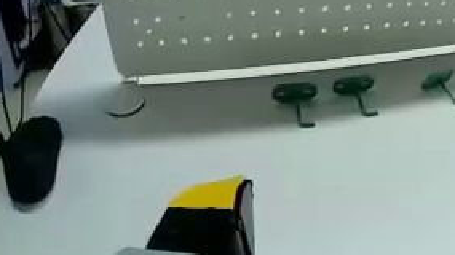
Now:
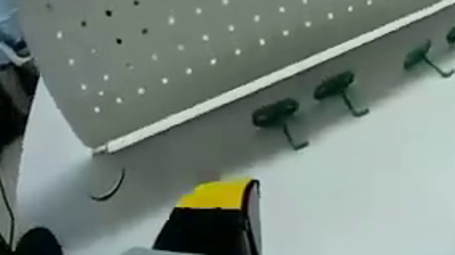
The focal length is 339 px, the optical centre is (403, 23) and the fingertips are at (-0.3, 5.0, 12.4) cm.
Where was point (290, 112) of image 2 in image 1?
[308, 97]
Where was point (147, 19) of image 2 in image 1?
out of view
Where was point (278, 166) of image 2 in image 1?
[284, 139]
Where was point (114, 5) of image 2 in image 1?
out of view
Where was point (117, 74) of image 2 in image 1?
[168, 20]
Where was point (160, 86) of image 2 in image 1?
[201, 43]
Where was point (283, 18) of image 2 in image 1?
[324, 16]
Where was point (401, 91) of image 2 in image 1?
[413, 106]
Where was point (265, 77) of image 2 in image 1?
[295, 64]
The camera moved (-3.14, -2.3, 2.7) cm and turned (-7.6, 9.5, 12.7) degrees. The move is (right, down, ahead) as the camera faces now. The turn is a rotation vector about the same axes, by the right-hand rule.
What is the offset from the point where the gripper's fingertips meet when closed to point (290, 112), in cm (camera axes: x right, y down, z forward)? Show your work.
In image 1: (308, 97)
Lens distortion: noticeable, but triangulation still works here
With the camera's turn undone = (308, 97) rotated by (7.6, -9.5, -12.7) degrees = (262, 80)
Shift in y = 80 − 112 = -32 px
Pixels from centre = 80 − 23 = 57 px
Depth = (focal length × move down − pixels from centre × move ahead) / shift = (339 × (-2.3) − 57 × 2.7) / (-32) = (-779.7 − 153.9) / (-32) = -933.6 / (-32) = 29.2 cm
Right of the camera ≈ -10.4 cm
Down from the camera ≈ 8.3 cm
From the fingertips = (right, down, depth) − fingertips = (-10.4, 8.3, 29.2) − (-0.3, 5.0, 12.4) = (-10.1, 3.3, 16.8) cm
Between the fingers? no
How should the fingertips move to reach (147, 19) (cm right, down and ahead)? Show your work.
In image 1: out of view, so can't triangulate
Estimated depth ≈ 21.5 cm
Right of the camera ≈ -20.6 cm
Down from the camera ≈ -0.3 cm
From the fingertips = (right, down, depth) − fingertips = (-20.6, -0.3, 21.5) − (-0.3, 5.0, 12.4) = (-20.3, -5.3, 9.1) cm
Between the fingers? no
